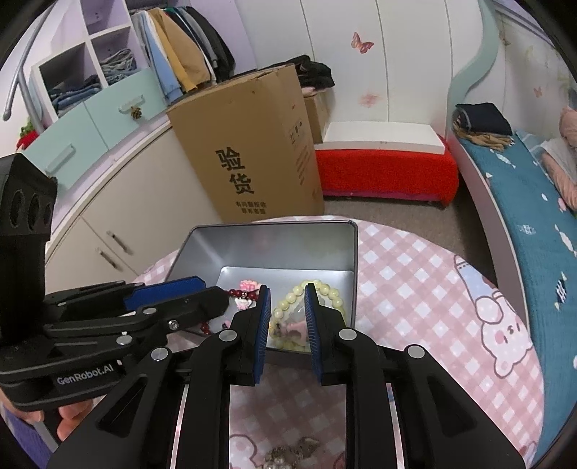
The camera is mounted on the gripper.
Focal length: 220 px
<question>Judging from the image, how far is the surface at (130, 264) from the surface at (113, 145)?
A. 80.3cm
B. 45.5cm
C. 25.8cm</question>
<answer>B</answer>
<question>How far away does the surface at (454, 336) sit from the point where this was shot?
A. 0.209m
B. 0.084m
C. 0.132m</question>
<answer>C</answer>
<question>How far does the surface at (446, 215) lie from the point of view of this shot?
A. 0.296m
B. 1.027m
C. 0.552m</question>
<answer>B</answer>
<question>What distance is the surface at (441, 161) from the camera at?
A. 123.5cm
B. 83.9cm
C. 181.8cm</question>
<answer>B</answer>
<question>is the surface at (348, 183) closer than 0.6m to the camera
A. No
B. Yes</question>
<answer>A</answer>
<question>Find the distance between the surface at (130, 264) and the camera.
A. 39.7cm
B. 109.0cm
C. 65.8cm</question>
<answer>C</answer>
